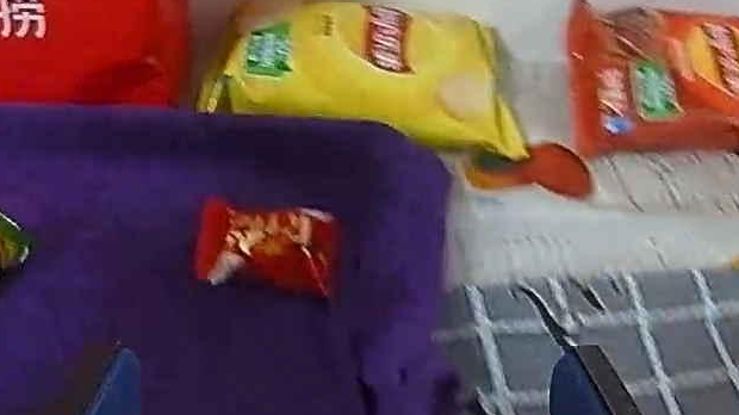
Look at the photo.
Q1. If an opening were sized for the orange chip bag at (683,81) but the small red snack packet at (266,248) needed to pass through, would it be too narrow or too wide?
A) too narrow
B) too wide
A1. B

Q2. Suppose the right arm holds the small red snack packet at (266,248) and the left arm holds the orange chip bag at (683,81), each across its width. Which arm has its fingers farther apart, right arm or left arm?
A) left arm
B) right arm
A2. A

